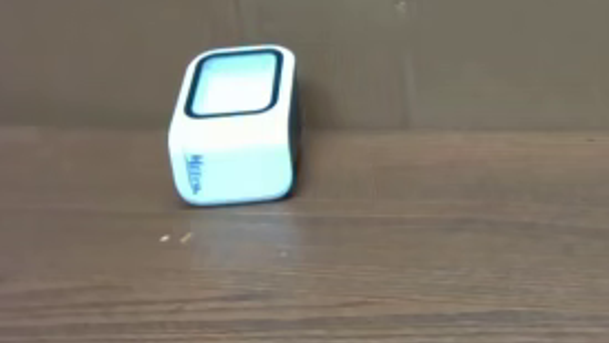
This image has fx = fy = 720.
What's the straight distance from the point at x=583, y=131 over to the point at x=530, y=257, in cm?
I'd say 20.5 centimeters.
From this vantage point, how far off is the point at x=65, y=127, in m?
It's about 0.785 meters away.
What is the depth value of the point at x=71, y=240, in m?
0.557 meters.
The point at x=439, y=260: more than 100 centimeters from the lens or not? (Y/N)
N
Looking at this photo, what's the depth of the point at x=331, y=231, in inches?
Somewhere near 20.1 inches.
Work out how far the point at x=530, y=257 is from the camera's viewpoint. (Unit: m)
Somewhere near 0.439 meters.
